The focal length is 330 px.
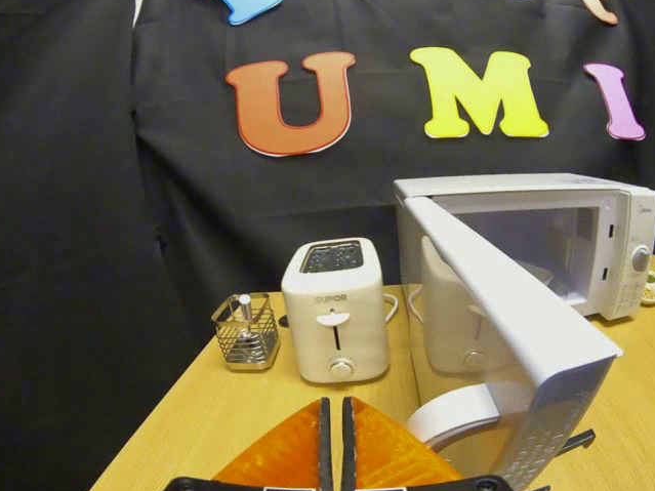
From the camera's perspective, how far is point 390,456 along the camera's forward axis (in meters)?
0.083

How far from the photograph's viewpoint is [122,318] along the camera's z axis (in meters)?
0.591

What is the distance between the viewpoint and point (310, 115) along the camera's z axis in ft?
2.163

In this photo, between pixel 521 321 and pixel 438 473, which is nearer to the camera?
pixel 438 473

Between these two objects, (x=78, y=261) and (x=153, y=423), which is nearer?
(x=153, y=423)

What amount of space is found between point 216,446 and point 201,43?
2.947ft

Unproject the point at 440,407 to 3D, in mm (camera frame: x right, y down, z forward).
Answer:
(45, 73, 110)

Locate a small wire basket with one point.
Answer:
(245, 331)

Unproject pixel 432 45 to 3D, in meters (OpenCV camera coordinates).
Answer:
(0.237, -0.546, 0.614)

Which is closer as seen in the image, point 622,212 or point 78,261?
point 622,212

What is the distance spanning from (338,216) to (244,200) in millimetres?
209

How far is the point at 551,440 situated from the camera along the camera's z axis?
0.079 m

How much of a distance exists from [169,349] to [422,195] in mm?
679

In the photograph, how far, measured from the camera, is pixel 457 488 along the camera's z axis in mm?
57

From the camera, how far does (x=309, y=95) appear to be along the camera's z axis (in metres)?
0.651

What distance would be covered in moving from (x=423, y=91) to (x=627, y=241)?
0.545m

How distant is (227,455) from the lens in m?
0.262

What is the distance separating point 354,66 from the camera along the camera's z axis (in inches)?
25.08

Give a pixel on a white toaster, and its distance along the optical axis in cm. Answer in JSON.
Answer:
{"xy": [337, 309], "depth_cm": 33.7}

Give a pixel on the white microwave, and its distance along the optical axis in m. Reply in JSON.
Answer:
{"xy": [616, 227], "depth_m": 0.326}
